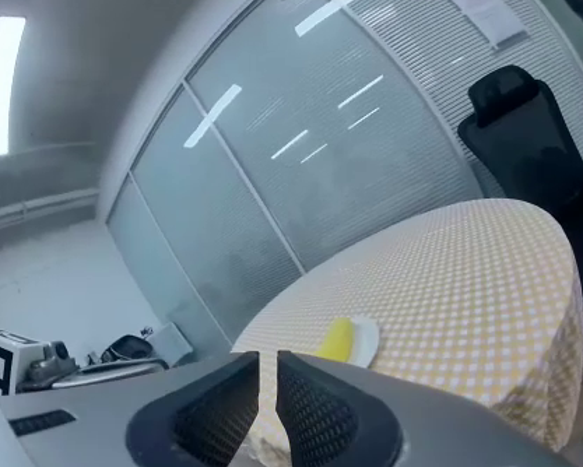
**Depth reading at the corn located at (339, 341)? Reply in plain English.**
The estimated depth of the corn located at (339, 341) from the camera is 332 millimetres.

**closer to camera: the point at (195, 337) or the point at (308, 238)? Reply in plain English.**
Of the two, the point at (195, 337) and the point at (308, 238), the one nearest the camera is the point at (308, 238).

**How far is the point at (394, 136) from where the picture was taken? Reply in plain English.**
Relative to the camera, the point at (394, 136) sits at a depth of 956 millimetres.

